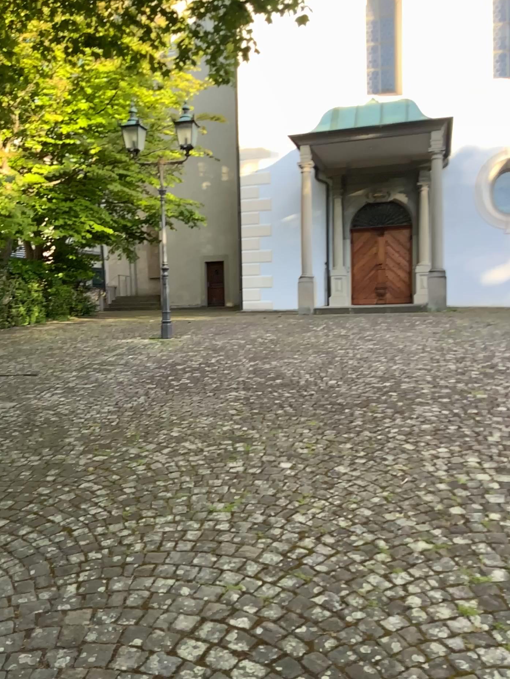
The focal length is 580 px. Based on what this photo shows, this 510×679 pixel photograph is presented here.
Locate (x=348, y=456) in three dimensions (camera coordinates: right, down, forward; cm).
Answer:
(58, 73, 364)

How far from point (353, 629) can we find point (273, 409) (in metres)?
3.03

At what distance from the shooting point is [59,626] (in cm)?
204

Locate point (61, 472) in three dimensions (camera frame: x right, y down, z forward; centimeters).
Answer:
(-119, 82, 359)

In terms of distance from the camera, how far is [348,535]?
2576mm

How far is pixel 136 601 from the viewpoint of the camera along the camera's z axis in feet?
7.11

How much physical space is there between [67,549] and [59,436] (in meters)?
1.89

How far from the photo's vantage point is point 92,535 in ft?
8.90

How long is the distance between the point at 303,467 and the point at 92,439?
167cm

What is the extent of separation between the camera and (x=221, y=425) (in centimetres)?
448

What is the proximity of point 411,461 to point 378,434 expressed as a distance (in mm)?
589

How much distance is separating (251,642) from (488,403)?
10.5 feet

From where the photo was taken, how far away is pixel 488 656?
180 cm

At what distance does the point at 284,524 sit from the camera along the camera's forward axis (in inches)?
107

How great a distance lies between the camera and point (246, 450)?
3854mm

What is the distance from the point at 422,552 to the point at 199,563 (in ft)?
3.01

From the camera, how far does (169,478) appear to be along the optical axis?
3.41 meters

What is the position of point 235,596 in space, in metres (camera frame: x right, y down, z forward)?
(-0.07, 0.95, 2.17)
